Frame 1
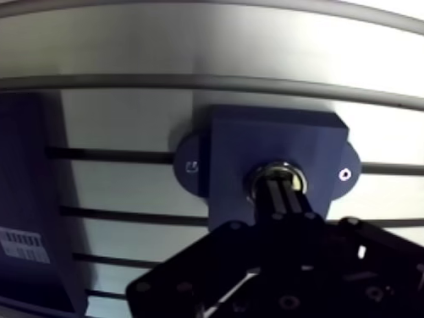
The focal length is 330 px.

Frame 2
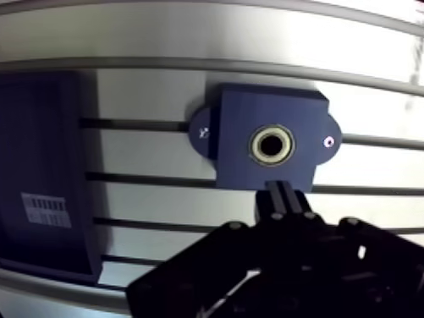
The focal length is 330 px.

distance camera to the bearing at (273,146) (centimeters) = 23
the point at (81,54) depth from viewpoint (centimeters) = 22
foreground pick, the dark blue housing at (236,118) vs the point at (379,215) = dark blue housing at (236,118)
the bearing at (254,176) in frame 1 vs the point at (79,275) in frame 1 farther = point at (79,275) in frame 1
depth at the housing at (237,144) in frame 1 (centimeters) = 17
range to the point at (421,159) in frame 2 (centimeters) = 26
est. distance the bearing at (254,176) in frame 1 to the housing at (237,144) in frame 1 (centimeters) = 2
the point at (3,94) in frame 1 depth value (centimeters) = 18
